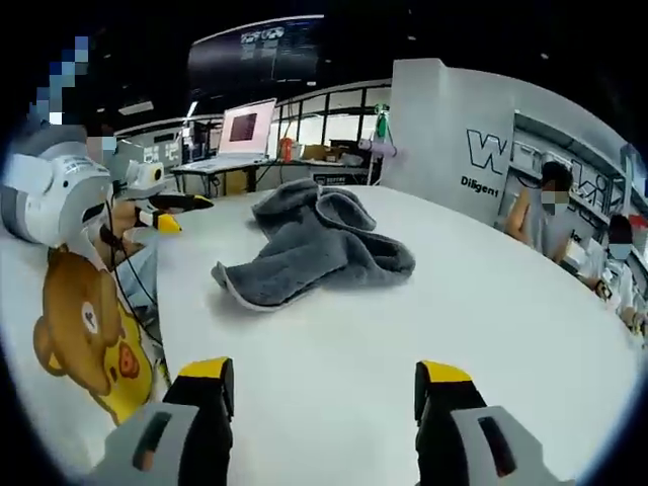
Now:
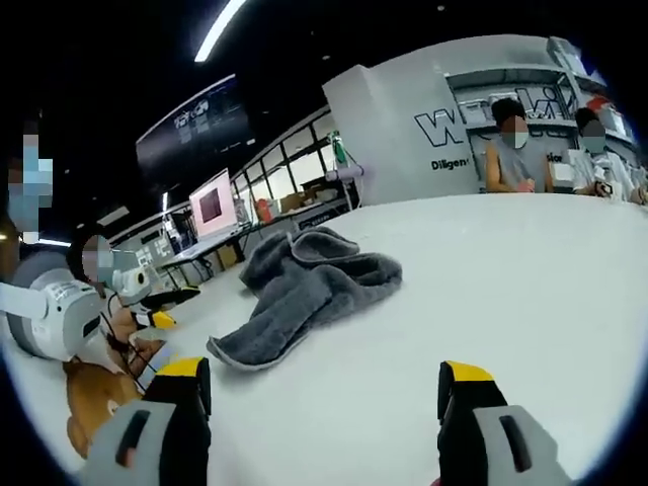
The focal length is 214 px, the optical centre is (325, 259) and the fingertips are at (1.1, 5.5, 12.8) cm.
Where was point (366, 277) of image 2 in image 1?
[381, 259]
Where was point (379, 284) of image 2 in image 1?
[391, 270]
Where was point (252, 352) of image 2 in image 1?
[259, 293]
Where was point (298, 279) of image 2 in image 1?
[315, 234]
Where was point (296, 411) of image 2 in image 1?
[291, 365]
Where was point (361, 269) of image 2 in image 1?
[380, 250]
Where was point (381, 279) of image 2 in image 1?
[394, 267]
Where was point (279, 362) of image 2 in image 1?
[280, 310]
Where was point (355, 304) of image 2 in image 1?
[368, 280]
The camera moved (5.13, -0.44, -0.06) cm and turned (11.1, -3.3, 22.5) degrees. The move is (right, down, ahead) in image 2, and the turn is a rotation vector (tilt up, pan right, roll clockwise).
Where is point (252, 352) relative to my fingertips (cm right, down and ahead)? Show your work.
In image 1: (259, 293)
Lens distortion: too large to triangulate
Depth by eye ≈ 22.3 cm
Right of the camera ≈ -8.5 cm
Down from the camera ≈ 10.9 cm
From the fingertips = (right, down, depth) − fingertips = (-8.5, 10.9, 22.3) − (1.1, 5.5, 12.8) = (-9.6, 5.4, 9.5) cm
If I closed now, would that point be between the fingertips? no
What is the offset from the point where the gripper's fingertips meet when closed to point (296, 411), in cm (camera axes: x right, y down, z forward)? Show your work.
In image 1: (291, 365)
Lens distortion: too large to triangulate
Depth by eye ≈ 16.1 cm
Right of the camera ≈ -2.7 cm
Down from the camera ≈ 14.1 cm
From the fingertips = (right, down, depth) − fingertips = (-2.7, 14.1, 16.1) − (1.1, 5.5, 12.8) = (-3.8, 8.6, 3.3) cm
If I closed now, would that point be between the fingertips? no
